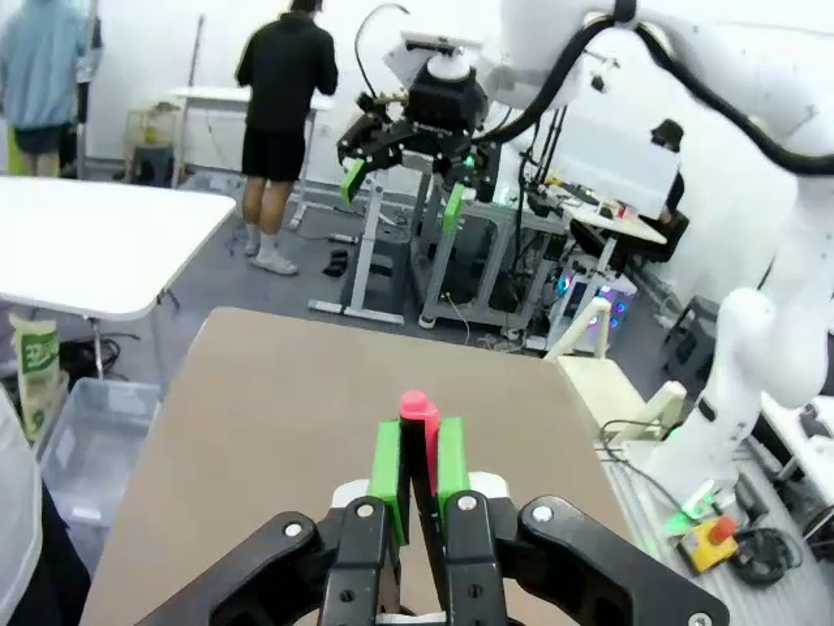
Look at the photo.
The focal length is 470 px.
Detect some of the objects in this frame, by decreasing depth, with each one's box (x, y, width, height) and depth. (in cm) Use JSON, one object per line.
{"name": "white table", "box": [168, 86, 164, 144], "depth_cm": 284.4}
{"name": "black office chair", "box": [571, 211, 118, 62], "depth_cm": 281.3}
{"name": "gray metal frame", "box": [412, 170, 154, 161], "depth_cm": 255.6}
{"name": "computer monitor", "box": [551, 115, 129, 104], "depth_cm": 221.6}
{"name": "clear plastic bin", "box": [40, 378, 120, 150], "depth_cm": 129.1}
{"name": "green and white bag", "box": [9, 314, 52, 128], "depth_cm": 117.6}
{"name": "white table", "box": [762, 394, 72, 142], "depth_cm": 77.9}
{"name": "white table", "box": [0, 176, 236, 200], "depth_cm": 77.8}
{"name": "yellow emergency stop box", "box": [679, 518, 60, 56], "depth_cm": 60.9}

